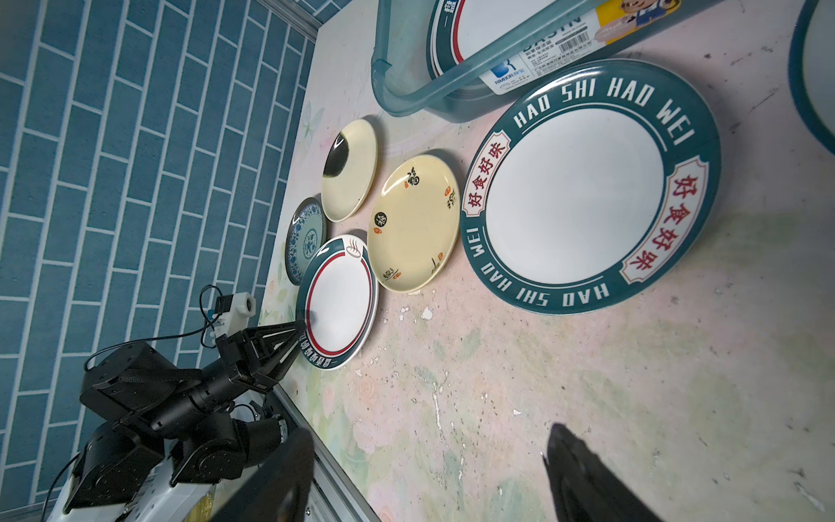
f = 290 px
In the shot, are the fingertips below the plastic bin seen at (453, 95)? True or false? True.
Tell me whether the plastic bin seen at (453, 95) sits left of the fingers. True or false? False.
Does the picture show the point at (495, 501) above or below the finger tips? The point at (495, 501) appears below the finger tips in the picture.
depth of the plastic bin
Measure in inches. Estimated at 10.2 inches.
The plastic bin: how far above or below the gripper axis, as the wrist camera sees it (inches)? The plastic bin is 4.0 inches up.
